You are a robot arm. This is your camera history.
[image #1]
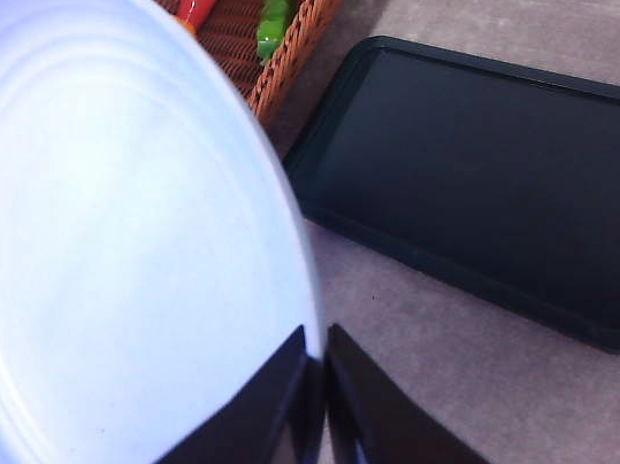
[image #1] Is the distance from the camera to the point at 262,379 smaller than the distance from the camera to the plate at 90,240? Yep.
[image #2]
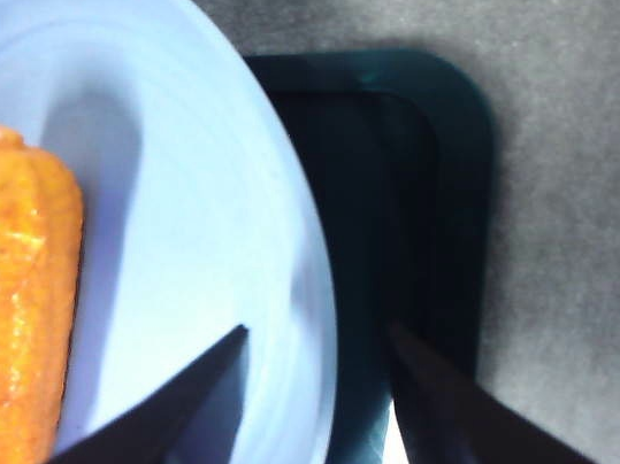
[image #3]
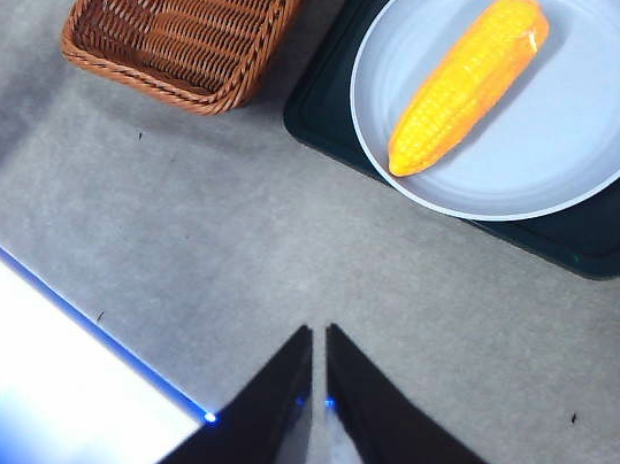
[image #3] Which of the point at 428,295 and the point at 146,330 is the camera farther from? point at 146,330
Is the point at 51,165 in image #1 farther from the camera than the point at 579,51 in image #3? Nope.
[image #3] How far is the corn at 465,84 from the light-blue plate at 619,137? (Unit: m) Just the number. 0.100
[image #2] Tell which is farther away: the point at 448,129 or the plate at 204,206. plate at 204,206
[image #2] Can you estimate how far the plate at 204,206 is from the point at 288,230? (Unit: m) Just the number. 0.032
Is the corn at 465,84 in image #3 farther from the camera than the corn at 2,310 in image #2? Yep.
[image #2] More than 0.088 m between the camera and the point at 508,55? Yep.
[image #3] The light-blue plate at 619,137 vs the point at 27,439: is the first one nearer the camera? Yep.
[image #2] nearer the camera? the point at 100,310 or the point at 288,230 point at 288,230
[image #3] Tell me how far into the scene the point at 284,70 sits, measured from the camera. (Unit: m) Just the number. 0.429
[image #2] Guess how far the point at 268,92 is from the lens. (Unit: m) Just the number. 0.145
